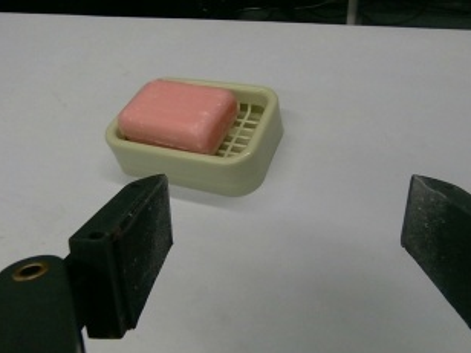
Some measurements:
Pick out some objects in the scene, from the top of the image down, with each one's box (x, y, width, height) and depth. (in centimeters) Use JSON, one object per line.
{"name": "beige plastic soap dish", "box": [106, 78, 177, 118], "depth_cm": 21.7}
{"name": "pink soap bar", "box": [118, 79, 119, 75], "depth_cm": 22.8}

